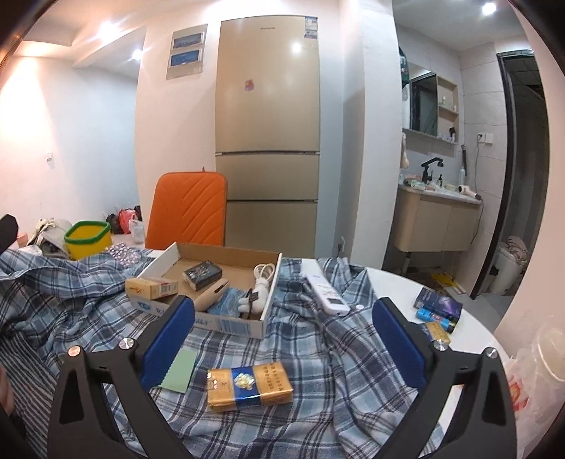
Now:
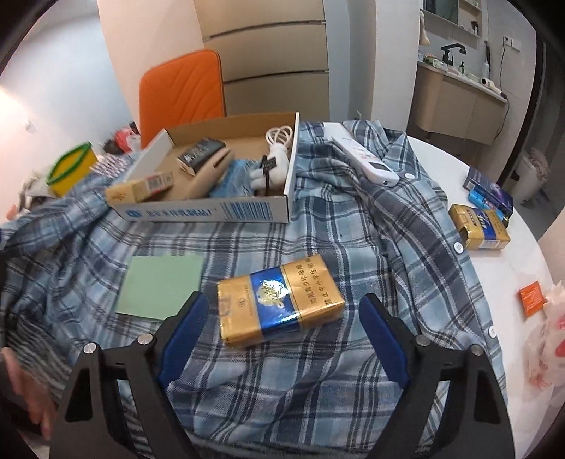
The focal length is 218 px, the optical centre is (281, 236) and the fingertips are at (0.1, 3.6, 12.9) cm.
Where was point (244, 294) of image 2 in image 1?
[226, 379]
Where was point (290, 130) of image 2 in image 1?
[273, 268]
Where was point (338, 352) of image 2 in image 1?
[288, 423]
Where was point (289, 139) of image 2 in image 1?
[271, 275]
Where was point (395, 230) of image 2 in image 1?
[340, 347]
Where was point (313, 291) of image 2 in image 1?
[272, 382]
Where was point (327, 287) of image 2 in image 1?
[282, 381]
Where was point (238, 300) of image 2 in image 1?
[221, 382]
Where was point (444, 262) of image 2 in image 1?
[373, 367]
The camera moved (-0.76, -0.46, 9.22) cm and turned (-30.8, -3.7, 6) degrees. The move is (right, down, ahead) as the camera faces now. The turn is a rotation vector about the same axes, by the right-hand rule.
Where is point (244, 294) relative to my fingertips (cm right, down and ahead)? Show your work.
Match in image 1: (226, 379)
Lens distortion: too large to triangulate
Depth ≈ 15.5 cm
Right of the camera ≈ -2.7 cm
Down from the camera ≈ 4.3 cm
Offset = (right, down, depth) - fingertips = (-2.7, 4.3, 15.5) - (0.1, 3.6, 12.9) = (-2.8, 0.7, 2.6) cm
Would closing now pinch that exact spot? no
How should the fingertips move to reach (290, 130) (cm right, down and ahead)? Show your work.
Match in image 1: (273, 268)
Lens distortion: too large to triangulate
Depth ≈ 29.4 cm
Right of the camera ≈ 1.2 cm
Down from the camera ≈ -15.6 cm
Offset = (right, down, depth) - fingertips = (1.2, -15.6, 29.4) - (0.1, 3.6, 12.9) = (1.1, -19.2, 16.5) cm
Would closing now pinch that exact spot? no
